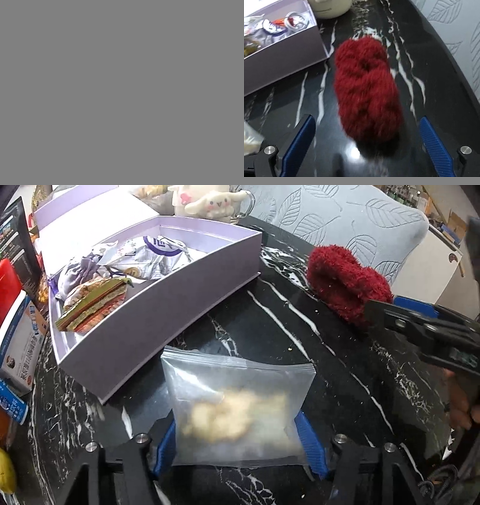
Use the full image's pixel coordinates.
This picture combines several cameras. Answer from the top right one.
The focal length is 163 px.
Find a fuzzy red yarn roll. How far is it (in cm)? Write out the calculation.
Location: (369, 92)
Endpoints: (336, 96), (395, 85)
Span in pixels = sqrt((395 - 336)^2 + (96 - 85)^2) = 60 px
True span: about 4.5 cm
Depth = focal length * true span / span in pixels = 163 * 4.5 / 60 = 12.2 cm
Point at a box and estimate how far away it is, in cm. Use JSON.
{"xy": [271, 66], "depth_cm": 20.2}
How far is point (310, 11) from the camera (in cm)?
24.2
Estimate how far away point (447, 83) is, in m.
0.184
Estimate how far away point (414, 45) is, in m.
0.240
